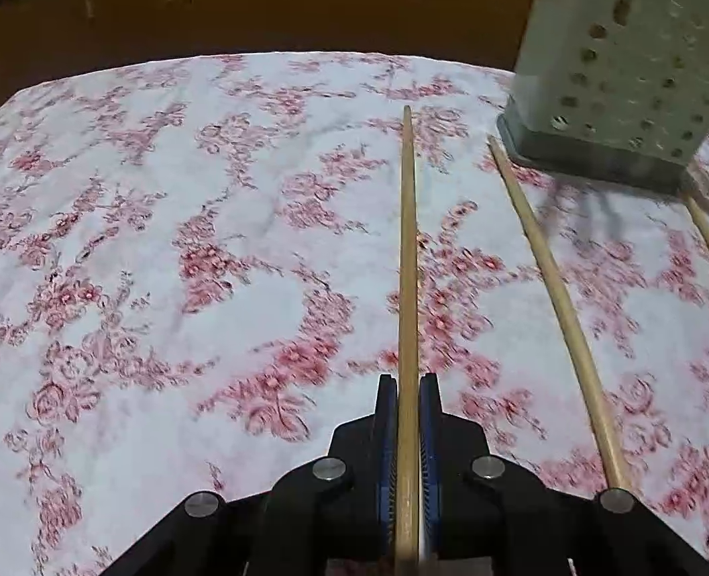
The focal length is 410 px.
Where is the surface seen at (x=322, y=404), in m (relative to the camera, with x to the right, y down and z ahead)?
(-0.011, 0.037, 0.130)

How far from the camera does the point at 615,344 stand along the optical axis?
0.143m

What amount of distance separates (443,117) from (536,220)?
100 millimetres

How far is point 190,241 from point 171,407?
0.075m

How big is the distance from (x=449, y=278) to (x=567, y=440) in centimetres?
7.7

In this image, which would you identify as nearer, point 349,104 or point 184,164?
point 184,164

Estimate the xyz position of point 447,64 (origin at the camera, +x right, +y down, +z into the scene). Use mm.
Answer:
(72, -185, 300)

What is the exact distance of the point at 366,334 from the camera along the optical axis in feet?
0.478

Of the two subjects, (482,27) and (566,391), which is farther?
(482,27)

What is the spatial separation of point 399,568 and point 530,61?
0.238 metres

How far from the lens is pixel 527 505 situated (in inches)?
2.39

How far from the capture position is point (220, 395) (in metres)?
0.130

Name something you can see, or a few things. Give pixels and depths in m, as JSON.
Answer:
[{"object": "pale green perforated holder", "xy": [638, 70], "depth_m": 0.155}, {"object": "table", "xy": [73, 250], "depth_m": 0.167}]

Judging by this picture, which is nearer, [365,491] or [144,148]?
[365,491]

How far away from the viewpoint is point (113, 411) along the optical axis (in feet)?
0.402

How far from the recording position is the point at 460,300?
0.156 m

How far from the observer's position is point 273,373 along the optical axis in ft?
0.446

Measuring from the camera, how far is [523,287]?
0.526 feet
